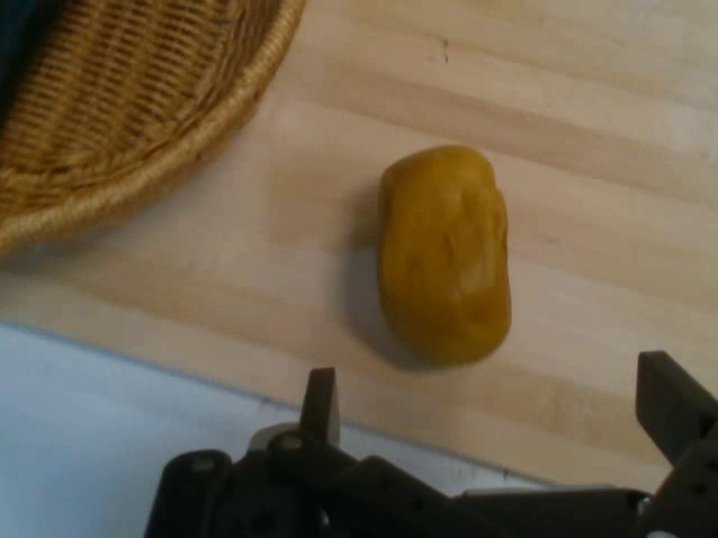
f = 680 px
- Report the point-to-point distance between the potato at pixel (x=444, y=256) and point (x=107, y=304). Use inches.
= 5.7
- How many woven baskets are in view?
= There is one woven basket in view.
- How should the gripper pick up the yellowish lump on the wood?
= Close the fingers gently across its narrower sides, so it is held firmly without being squashed.
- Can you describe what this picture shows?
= A lumpy, mustard-yellow object that looks like a potato lies on a light wooden surface near a woven basket, with dark gripper fingers at the bottom edge.
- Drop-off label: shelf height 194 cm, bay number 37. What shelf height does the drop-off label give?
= The label gives a shelf height of 194 cm.
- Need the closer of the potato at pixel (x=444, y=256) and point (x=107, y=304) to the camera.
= potato at pixel (x=444, y=256)
